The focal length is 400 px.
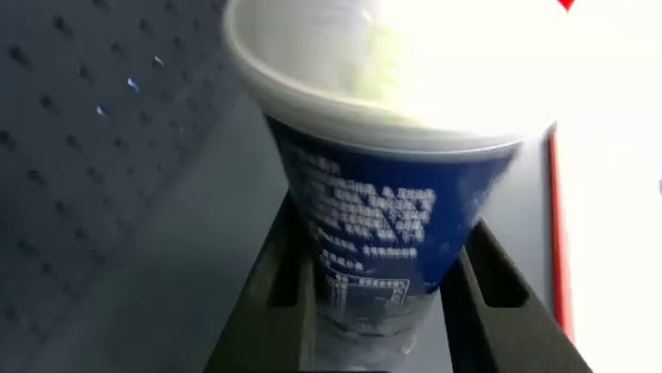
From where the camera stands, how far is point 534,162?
34.9cm

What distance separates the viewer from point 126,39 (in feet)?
0.811

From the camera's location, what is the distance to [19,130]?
194mm

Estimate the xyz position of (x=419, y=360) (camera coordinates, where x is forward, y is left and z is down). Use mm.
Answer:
(235, -54, 106)

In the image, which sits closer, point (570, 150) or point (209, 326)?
point (209, 326)

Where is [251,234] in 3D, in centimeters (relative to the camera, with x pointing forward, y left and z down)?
(28.9, 5.7, 3.6)

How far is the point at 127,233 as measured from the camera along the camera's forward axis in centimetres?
28.0

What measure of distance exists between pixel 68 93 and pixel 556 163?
1.211 feet

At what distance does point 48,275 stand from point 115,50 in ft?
0.443

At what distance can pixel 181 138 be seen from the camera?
0.323 meters

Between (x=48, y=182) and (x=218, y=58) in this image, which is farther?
(x=218, y=58)

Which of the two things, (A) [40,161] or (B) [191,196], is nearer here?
(A) [40,161]

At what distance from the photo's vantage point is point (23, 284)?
0.210m

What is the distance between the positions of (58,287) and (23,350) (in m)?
0.035

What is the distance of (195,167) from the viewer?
331mm

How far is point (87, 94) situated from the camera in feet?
0.748

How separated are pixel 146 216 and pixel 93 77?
105 mm
